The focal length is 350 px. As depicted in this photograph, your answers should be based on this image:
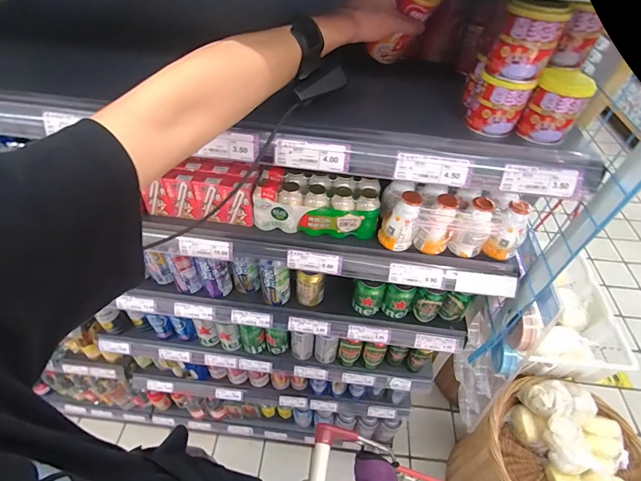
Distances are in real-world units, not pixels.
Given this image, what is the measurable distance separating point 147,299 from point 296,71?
65.3cm

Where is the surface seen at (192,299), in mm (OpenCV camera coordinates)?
(-300, 139, 816)

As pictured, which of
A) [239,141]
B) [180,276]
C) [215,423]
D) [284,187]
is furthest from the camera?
[215,423]

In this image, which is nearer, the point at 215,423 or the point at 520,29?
the point at 520,29

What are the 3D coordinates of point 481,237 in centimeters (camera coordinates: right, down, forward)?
(26.4, -0.5, 57.1)

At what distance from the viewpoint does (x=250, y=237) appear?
62.7 cm

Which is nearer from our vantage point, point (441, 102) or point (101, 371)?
point (441, 102)

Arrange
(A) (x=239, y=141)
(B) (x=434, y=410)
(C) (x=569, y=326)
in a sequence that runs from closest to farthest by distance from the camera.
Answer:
(A) (x=239, y=141) → (C) (x=569, y=326) → (B) (x=434, y=410)

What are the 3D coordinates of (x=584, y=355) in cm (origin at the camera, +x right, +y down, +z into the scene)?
(81.3, 35.6, 107.4)

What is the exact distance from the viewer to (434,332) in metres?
0.795

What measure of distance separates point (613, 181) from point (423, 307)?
0.420m

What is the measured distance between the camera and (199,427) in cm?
144.9

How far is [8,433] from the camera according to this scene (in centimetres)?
22.6

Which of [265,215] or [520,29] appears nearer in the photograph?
[520,29]

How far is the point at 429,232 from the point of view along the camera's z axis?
22.50 inches

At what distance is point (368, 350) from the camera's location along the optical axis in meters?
0.932

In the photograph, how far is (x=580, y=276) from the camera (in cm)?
125.2

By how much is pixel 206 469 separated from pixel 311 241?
0.406 m

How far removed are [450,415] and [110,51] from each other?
69.07 inches

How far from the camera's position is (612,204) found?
17.03 inches

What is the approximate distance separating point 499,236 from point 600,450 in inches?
36.27

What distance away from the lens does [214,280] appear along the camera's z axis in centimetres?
77.4

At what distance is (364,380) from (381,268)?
52.5 centimetres
